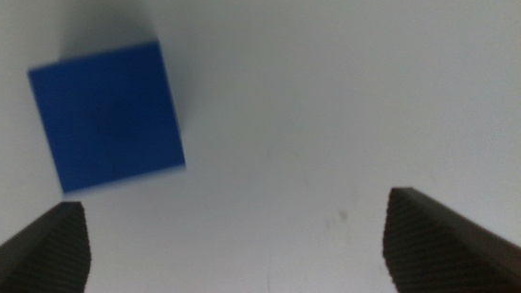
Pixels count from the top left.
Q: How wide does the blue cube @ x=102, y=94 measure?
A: 4.8 centimeters.
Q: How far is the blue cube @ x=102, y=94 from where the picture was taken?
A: 15.9 centimeters.
